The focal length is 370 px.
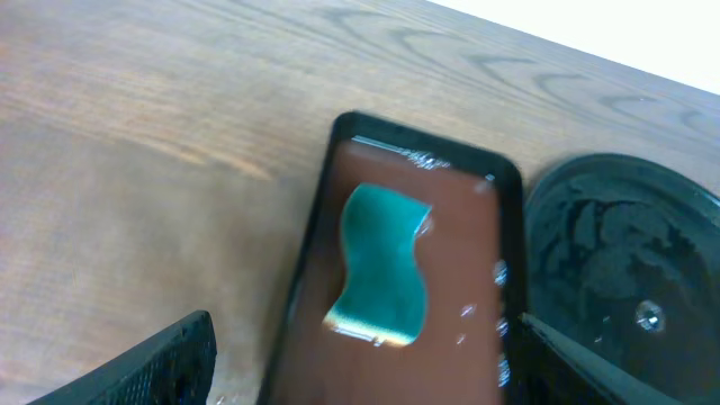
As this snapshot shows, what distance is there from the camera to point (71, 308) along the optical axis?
0.813ft

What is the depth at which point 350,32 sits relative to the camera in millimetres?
449

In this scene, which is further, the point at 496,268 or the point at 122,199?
the point at 496,268

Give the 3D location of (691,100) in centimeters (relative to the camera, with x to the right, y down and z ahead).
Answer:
(50.8, -15.8, 56.0)

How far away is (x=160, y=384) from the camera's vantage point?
71 mm

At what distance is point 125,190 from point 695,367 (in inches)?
20.84

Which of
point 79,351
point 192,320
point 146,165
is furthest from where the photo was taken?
point 146,165

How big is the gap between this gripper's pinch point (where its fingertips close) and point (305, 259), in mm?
204

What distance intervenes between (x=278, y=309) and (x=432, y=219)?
0.520 feet

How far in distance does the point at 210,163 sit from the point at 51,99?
149 mm

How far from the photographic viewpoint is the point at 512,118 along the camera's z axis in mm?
443

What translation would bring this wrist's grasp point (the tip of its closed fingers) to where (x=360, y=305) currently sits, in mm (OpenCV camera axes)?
(-1, 41, 171)

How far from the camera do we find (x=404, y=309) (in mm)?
272

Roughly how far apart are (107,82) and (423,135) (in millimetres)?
300

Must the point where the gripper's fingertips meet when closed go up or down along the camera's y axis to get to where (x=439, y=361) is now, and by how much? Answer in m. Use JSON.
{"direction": "down", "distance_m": 0.090}

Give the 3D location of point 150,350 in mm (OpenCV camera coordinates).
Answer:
(-41, 28, 69)

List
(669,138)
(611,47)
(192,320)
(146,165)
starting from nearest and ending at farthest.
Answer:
(192,320) < (146,165) < (669,138) < (611,47)

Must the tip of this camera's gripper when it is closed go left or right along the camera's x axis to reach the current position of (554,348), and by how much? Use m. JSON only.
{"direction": "right", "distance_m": 0.040}

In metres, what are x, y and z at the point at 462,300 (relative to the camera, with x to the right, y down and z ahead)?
(0.085, 0.083, 0.310)

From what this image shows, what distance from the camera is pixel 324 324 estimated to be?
0.276 meters

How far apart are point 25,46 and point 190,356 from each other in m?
0.411

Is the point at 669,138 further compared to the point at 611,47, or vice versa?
the point at 611,47

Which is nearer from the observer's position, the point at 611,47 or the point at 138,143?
the point at 138,143

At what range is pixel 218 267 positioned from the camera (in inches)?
11.19

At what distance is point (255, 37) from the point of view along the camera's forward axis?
408 mm

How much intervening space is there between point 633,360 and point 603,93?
0.364 m

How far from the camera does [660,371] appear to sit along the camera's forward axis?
12.91 inches
